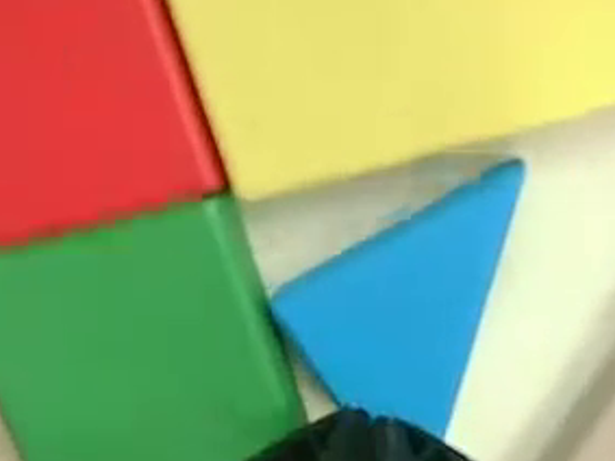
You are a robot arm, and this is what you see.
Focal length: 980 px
| the green square at x=118, y=355 → the small blue triangle at x=405, y=303 length | 35 mm |
| d(the spot at x=64, y=3, the spot at x=88, y=248) | 28 mm |
| the spot at x=64, y=3 distance from viewpoint | 111 mm |
| the green square at x=118, y=355 distance from lens | 123 mm |
| the small blue triangle at x=405, y=303 distance from lens | 118 mm |
| depth at the spot at x=463, y=340 | 119 mm |
| Euclidean distance the spot at x=522, y=51 to the spot at x=218, y=305 | 46 mm |
